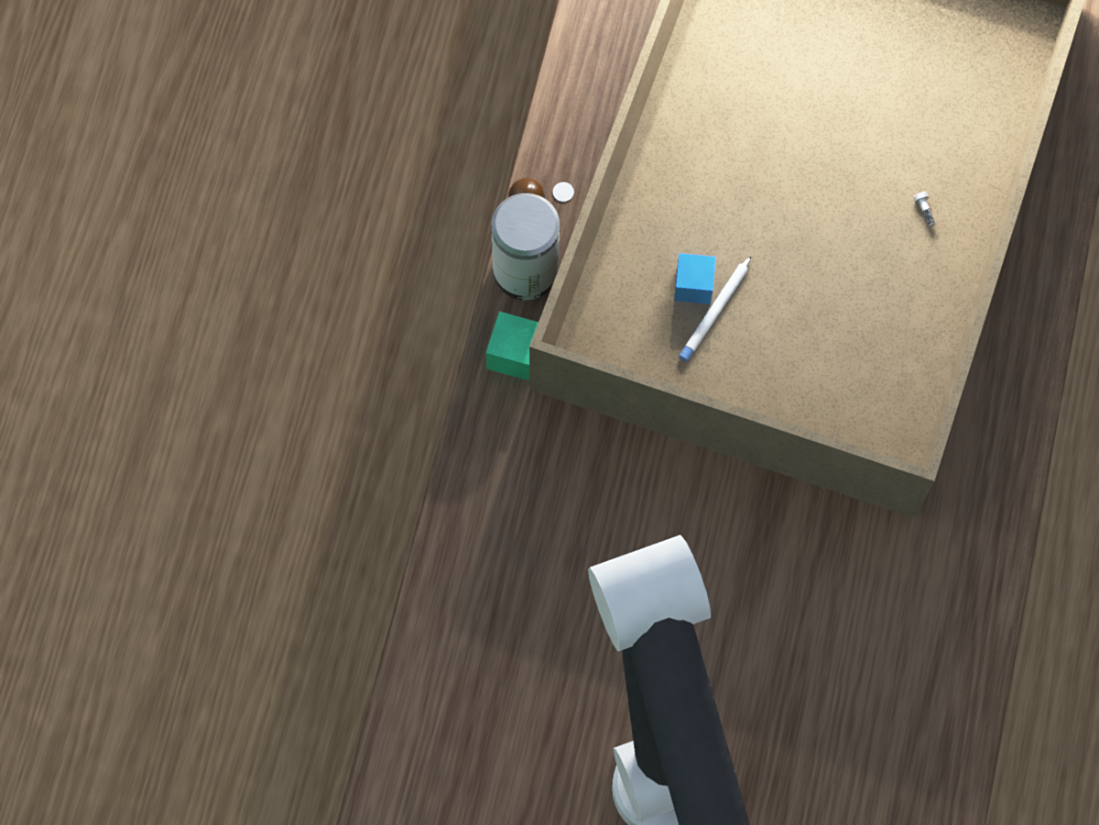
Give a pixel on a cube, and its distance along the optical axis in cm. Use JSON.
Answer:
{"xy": [511, 346], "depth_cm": 235.7}

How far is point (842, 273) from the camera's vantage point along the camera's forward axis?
2.432 metres

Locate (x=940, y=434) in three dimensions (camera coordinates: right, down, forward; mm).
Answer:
(366, 20, 2252)

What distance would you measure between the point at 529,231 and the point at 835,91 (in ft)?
1.312

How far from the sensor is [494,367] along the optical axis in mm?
2386

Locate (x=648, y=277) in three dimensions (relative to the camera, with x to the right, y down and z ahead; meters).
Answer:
(0.100, -0.137, 2.429)

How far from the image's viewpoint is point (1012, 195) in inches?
92.99

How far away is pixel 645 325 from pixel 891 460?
0.309m

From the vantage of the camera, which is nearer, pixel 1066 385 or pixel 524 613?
pixel 524 613

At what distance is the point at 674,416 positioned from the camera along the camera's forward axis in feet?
7.606

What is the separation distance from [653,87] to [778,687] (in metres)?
0.643

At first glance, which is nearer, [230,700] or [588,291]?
[588,291]

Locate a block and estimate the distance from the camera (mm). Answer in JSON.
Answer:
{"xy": [694, 279], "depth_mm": 2389}

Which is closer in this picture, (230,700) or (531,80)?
(230,700)

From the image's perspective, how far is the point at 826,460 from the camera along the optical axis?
2286 mm

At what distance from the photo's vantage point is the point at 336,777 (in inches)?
123.52

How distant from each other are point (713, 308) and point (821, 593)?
30.7 cm

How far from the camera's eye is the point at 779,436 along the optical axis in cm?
227.0

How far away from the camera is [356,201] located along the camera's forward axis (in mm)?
3409
